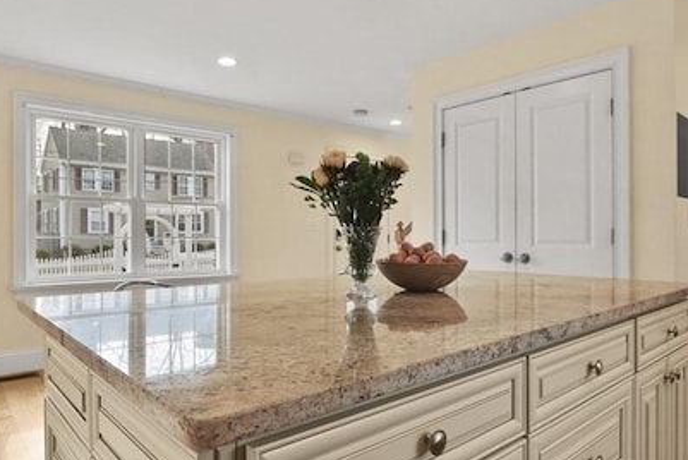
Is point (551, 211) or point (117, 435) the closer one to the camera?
point (117, 435)

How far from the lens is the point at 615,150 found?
113 inches

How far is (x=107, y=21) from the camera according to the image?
3.24m

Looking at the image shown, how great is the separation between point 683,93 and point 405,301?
2410 mm

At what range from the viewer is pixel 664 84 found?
2661 millimetres

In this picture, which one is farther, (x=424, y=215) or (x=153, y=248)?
(x=153, y=248)

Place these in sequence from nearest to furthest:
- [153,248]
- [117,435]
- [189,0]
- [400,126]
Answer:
[117,435], [189,0], [153,248], [400,126]

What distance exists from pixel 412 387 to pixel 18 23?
12.2ft

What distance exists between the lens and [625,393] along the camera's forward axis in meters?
1.33

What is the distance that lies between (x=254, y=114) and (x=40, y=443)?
3.68 metres

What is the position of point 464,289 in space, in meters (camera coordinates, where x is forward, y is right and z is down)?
(1.65, 0.41, 0.20)

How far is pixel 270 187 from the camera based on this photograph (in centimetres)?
556

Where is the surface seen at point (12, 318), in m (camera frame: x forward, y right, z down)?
(4.00, -2.59, 0.69)

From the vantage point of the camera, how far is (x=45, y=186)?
13.9 ft

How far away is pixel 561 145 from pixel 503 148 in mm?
421

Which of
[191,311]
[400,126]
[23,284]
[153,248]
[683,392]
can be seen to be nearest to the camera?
[191,311]

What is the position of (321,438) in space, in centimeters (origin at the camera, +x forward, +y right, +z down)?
(64, -3, 27)

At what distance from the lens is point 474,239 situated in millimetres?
3656

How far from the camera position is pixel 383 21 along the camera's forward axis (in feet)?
10.6

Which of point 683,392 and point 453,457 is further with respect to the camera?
point 683,392

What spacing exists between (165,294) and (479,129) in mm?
2755

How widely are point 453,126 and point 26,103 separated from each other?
3391 mm

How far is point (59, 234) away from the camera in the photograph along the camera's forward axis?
4.29 m
